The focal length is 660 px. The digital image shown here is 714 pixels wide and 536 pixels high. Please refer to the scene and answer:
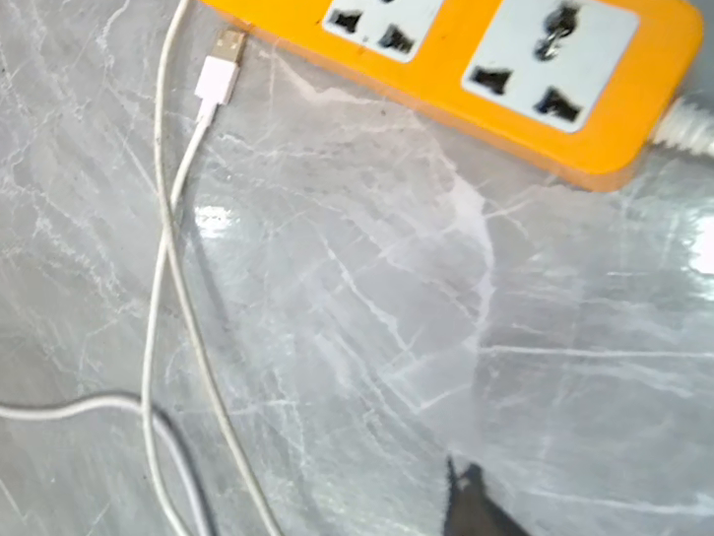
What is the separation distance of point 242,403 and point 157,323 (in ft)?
0.16

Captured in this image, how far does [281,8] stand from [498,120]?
0.267ft

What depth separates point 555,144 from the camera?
8.16 inches

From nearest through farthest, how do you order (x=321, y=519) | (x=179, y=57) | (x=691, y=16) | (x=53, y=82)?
1. (x=691, y=16)
2. (x=321, y=519)
3. (x=179, y=57)
4. (x=53, y=82)

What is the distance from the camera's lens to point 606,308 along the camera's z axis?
23.3 centimetres

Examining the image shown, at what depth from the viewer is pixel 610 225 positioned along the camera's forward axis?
233 mm

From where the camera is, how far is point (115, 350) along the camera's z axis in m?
0.28

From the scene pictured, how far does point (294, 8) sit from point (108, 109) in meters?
0.11

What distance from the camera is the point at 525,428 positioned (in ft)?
0.78

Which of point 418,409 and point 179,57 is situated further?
point 179,57

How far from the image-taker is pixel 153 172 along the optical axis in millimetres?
280

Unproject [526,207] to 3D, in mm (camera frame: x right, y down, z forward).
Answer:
(50, -20, 239)

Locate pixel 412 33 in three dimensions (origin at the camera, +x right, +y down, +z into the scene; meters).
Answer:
(0.016, -0.070, 0.219)

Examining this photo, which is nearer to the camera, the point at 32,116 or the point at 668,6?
the point at 668,6

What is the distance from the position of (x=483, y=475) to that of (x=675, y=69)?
0.12 m

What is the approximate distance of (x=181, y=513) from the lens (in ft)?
0.89

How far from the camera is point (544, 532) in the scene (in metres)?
0.24

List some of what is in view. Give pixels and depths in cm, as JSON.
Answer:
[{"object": "USB plug", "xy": [219, 69], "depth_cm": 26.5}]
